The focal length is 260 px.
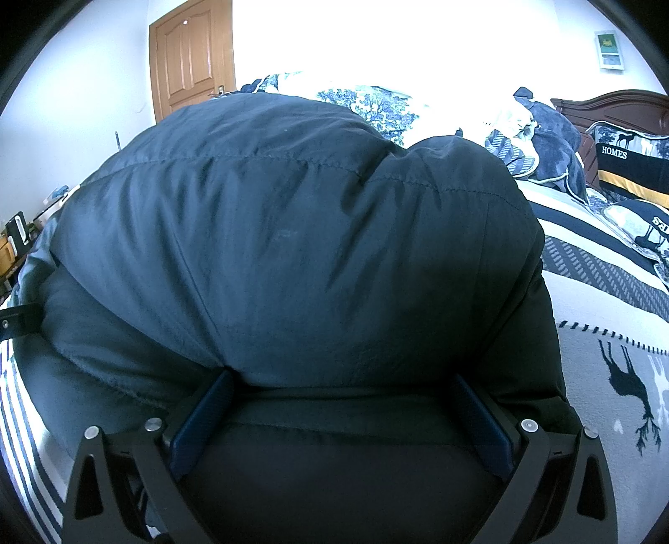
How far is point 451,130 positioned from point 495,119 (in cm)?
13.4

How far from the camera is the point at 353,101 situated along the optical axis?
538mm

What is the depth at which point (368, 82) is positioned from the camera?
0.531 metres

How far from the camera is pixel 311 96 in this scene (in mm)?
587

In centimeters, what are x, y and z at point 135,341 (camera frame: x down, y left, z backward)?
(2.0, 8.6, -8.2)

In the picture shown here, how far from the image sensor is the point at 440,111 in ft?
1.569

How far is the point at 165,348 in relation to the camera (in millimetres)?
87

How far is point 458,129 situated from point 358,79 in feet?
1.065

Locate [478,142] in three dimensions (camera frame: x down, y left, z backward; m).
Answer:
(-0.359, -0.329, -0.459)

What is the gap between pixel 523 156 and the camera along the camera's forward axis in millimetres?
413

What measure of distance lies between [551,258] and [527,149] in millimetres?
423

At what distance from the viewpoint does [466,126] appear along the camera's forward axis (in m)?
0.471

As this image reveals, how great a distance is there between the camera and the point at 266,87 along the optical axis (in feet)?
2.113

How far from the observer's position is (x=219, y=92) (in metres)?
1.383

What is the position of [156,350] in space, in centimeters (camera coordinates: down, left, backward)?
(2.3, 7.6, -8.5)
